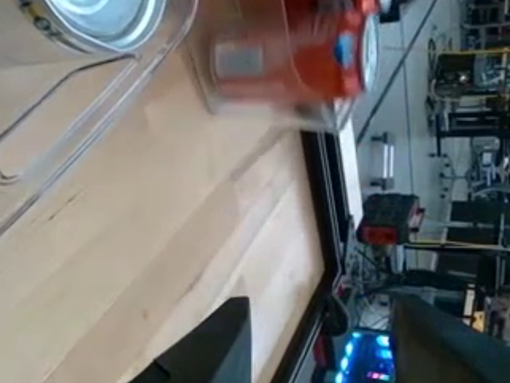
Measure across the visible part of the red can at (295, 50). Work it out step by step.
True size ≈ 6.5 cm
Endpoints: (294, 11), (297, 102)
Size in pixels = √((297 − 294)² + (102 − 11)²) = 91 px
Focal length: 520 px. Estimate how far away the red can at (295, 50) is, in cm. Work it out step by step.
Depth = focal length × true size / size in pixels = 520 × 6.5 / 91 = 37.1 cm
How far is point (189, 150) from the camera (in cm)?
40.6
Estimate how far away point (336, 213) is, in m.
0.69
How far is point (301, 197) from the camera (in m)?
0.62
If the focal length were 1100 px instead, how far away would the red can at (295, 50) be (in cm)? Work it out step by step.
Depth = focal length × true size / size in pixels = 1100 × 6.5 / 91 = 78.6 cm
